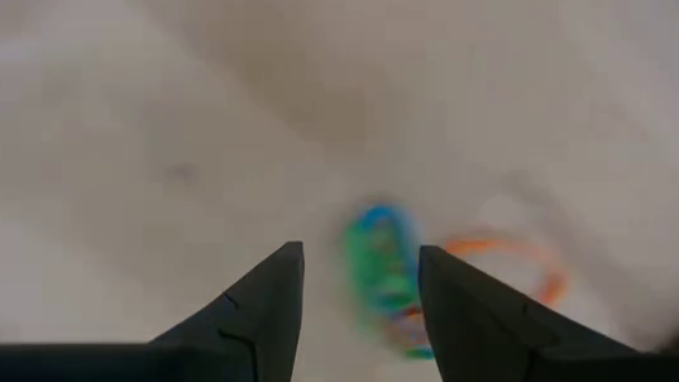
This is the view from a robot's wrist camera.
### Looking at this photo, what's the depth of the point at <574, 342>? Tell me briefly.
Close to 6.2 cm.

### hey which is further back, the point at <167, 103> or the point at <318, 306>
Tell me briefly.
The point at <318, 306>, it's more distant.

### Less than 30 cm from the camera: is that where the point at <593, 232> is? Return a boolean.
True

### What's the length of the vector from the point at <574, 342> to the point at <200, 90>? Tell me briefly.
Straight line: 13.4 cm.

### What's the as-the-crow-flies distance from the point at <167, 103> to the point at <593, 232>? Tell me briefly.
They're about 19.7 cm apart.

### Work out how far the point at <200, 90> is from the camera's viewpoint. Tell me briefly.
It's roughly 14.6 cm from the lens.

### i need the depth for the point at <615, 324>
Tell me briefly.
Somewhere near 22.3 cm.

